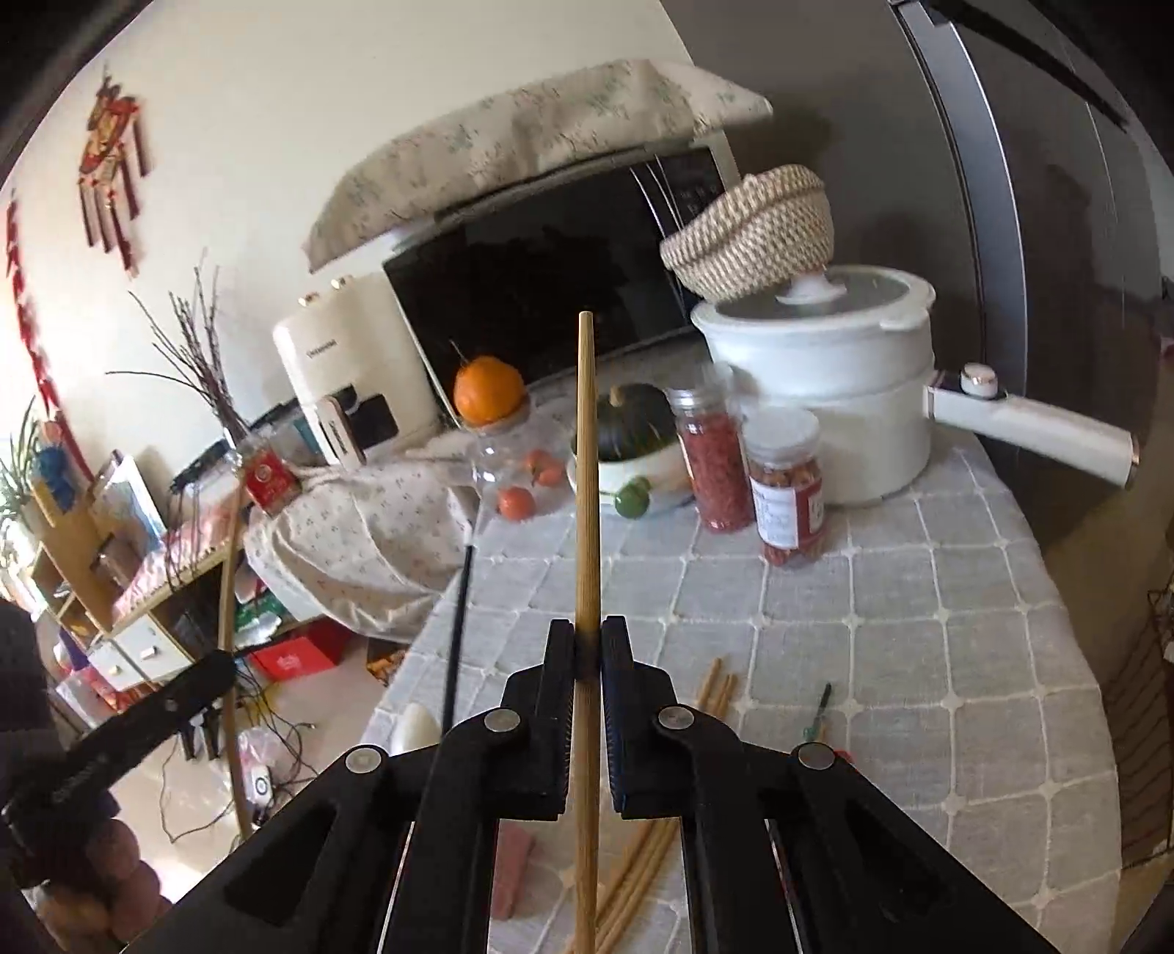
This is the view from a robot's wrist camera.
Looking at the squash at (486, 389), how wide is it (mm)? 79 millimeters.
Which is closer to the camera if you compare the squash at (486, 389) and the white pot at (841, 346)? The white pot.
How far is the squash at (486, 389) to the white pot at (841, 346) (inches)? 13.6 inches.
